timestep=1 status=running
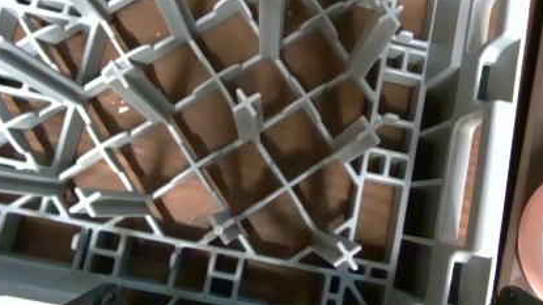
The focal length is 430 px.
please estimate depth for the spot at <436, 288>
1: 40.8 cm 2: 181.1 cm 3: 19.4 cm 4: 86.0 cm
3

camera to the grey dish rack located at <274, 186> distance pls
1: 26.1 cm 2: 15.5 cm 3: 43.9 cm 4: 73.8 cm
1

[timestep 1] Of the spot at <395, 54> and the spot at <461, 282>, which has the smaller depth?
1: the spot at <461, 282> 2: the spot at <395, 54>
1

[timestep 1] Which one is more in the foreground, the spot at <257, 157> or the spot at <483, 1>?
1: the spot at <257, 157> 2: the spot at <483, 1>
2

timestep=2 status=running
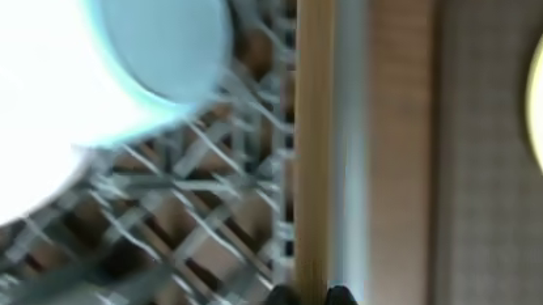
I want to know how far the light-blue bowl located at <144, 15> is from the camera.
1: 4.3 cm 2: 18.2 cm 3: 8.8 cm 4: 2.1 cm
2

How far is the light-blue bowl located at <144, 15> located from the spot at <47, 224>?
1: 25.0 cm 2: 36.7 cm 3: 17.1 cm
3

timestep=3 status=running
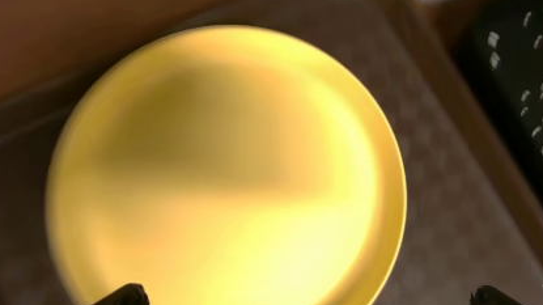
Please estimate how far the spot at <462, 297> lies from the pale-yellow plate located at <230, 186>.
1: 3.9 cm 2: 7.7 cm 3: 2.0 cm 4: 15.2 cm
4

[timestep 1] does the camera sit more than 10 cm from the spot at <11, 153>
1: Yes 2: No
1

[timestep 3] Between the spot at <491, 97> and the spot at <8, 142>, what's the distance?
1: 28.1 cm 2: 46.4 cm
1

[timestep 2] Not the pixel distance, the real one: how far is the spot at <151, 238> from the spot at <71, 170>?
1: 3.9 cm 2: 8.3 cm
2

